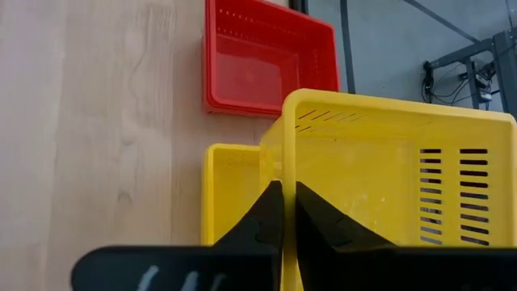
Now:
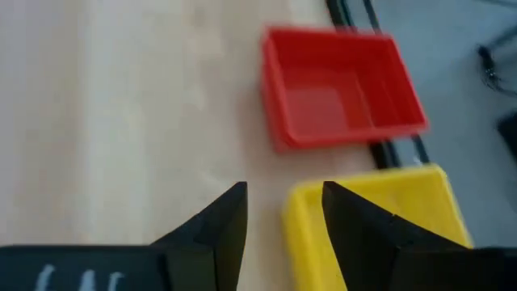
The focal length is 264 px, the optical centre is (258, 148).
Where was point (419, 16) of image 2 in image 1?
[384, 21]
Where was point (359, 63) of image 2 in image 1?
[301, 45]
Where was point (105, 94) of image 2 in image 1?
[25, 11]
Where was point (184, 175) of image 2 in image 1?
[107, 115]
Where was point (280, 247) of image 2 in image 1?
[193, 198]
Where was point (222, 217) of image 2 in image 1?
on the gripper
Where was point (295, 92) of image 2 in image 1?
[236, 59]
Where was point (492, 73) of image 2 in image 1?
[430, 90]
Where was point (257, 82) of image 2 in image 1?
[200, 41]
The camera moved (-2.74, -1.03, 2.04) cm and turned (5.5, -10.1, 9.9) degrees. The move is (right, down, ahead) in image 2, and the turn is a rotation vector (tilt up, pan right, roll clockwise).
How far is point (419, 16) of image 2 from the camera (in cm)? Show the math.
In image 1: (384, 21)
Lens distortion: small
Without the rotation = (384, 21) rotated by (-5.5, 10.1, -9.9) degrees = (415, 16)
Disparity in x = 415 - 419 = -4 px, too small to triangulate
Depth by eye ≈ 199.7 cm
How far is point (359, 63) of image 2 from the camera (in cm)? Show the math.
In image 1: (301, 45)
Lens distortion: small
Without the rotation = (301, 45) rotated by (-5.5, 10.1, -9.9) degrees = (331, 60)
Disparity in x = 331 - 359 = -28 px
Pixels from centre = 331 - 258 = 73 px
Depth = (focal length · move right - pixels from centre · move ahead) / disparity = (264 · (-2.74) - 73 · 2.04) / (-28) = (-723.36 - 148.92) / (-28) = -872.28 / (-28) = 31.2 cm
